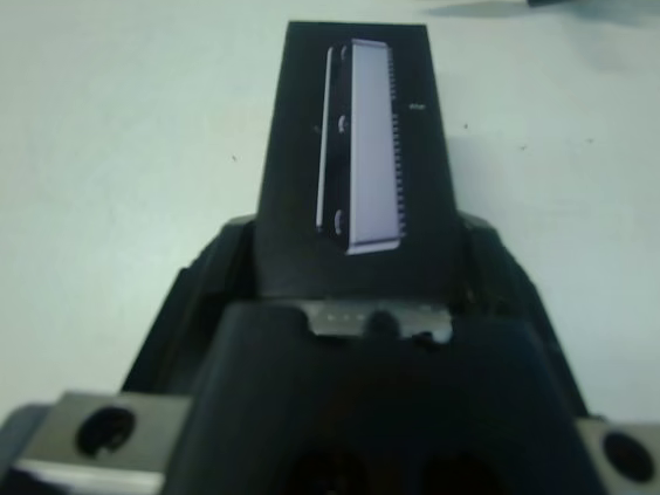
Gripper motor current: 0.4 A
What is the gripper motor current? 0.4 A
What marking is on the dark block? It has a picture of a long, pale object with a row of small teeth or pins along one edge.
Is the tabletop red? No, the surface is a pale whitish colour.
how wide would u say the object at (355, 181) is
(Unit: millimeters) about 55 mm
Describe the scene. A black gripper reaches in from the bottom of the view, with a dark rectangular object between its jaws. Behind it is a pale surface with a few small dark specks, and part of a dark object shows at the top right edge.
